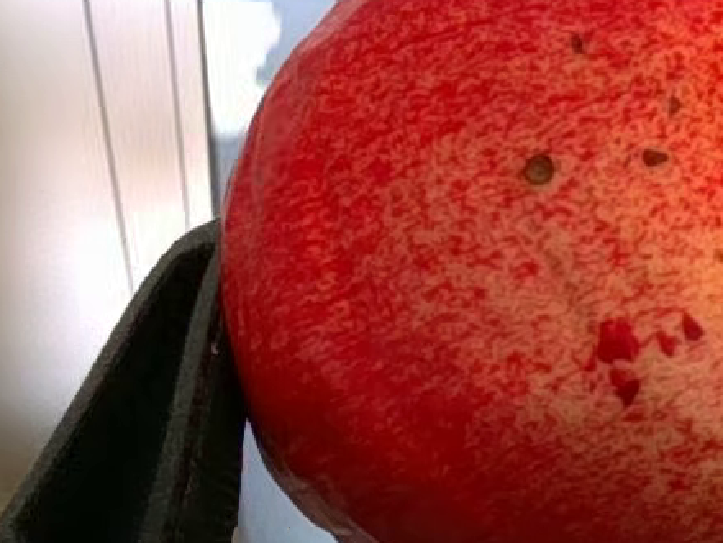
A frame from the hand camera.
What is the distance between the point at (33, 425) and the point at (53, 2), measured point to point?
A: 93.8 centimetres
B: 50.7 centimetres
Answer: B: 50.7 centimetres
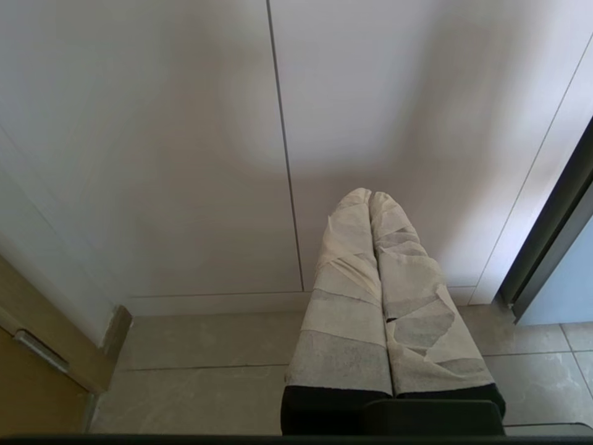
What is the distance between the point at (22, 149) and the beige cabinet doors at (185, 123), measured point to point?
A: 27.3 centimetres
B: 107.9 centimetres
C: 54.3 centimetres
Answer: A: 27.3 centimetres
